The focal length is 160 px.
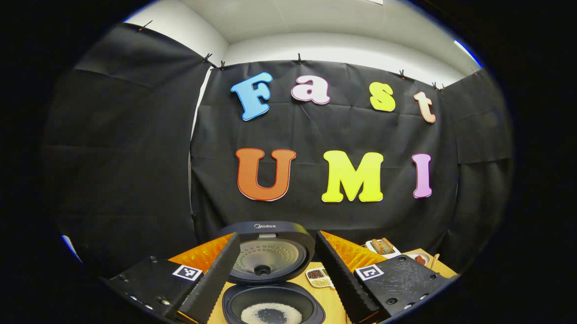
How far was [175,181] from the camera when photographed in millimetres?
662

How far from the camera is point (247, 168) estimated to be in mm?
752

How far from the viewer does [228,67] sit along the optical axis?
0.84 meters

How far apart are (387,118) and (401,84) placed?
395mm

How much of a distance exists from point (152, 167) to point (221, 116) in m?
0.48

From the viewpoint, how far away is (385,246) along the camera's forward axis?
0.46 metres

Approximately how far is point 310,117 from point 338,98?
0.21 metres

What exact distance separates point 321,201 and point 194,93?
0.98 metres

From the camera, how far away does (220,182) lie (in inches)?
29.42

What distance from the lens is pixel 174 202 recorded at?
64.5 centimetres

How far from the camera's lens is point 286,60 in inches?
32.23

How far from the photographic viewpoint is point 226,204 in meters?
0.73

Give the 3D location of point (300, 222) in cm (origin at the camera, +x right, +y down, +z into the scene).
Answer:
(6.1, 33.1, 70.8)

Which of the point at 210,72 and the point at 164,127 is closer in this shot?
the point at 164,127

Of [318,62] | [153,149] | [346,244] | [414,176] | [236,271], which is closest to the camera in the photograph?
[346,244]

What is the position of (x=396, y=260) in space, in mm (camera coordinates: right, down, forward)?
(68, 69, 62)

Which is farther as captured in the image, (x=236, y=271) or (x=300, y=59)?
(x=300, y=59)
